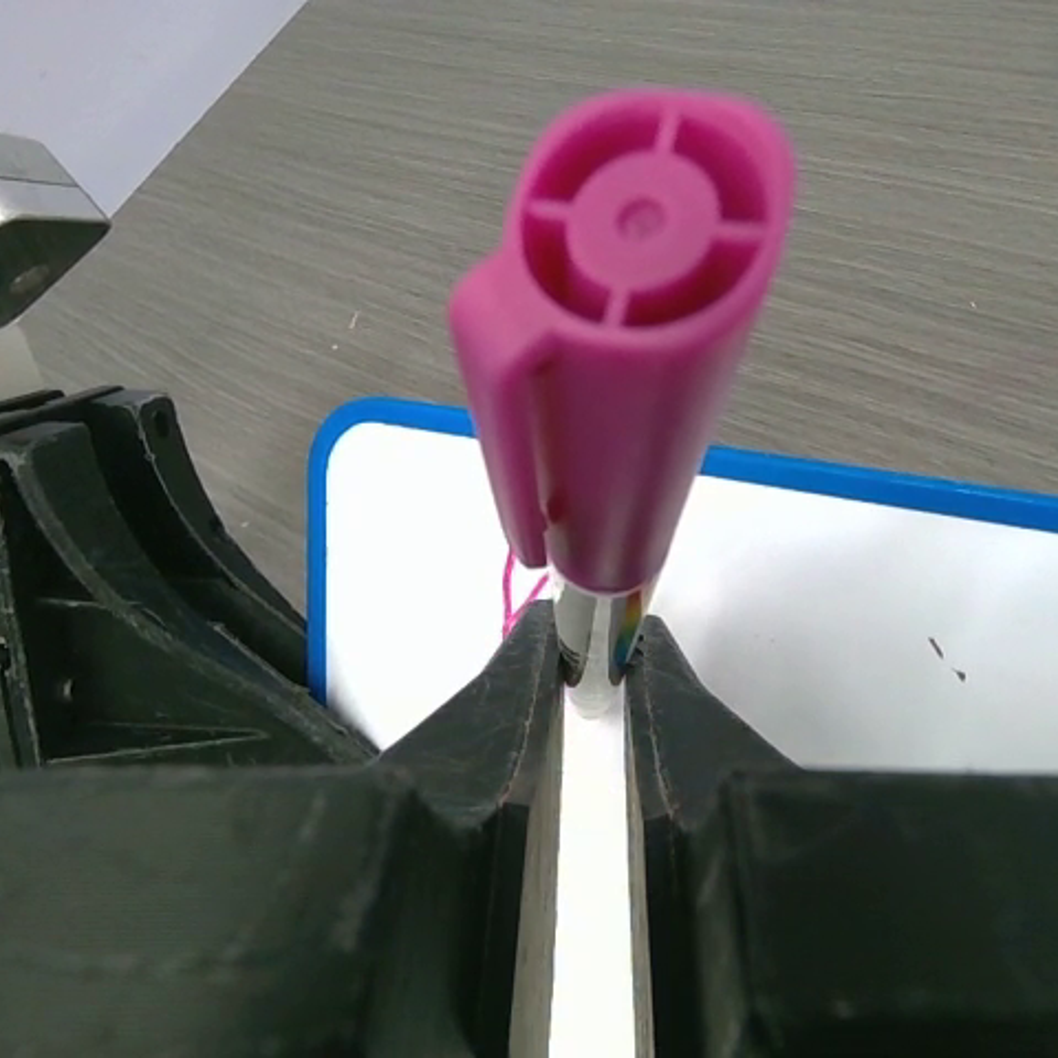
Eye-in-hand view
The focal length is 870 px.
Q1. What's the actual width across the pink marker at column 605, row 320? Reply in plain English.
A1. The real-world width of the pink marker at column 605, row 320 is close to 1.9 cm.

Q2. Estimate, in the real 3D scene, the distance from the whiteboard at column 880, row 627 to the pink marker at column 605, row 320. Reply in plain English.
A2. The estimated distance from the pink marker at column 605, row 320 to the whiteboard at column 880, row 627 is 12.7 cm.

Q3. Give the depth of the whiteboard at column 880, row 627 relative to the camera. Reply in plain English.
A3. Measured from the camera, the whiteboard at column 880, row 627 is 16.3 cm away.

